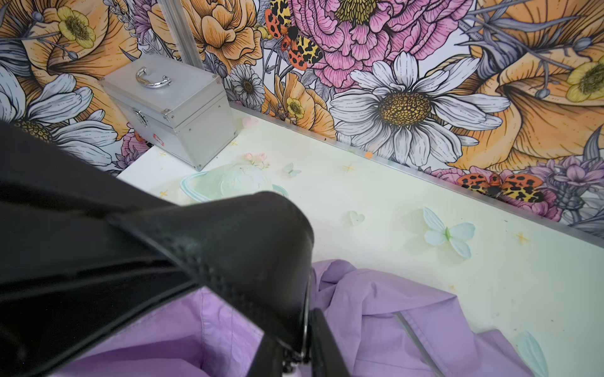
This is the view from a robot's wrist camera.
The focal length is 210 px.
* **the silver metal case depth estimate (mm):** 440
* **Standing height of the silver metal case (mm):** 169
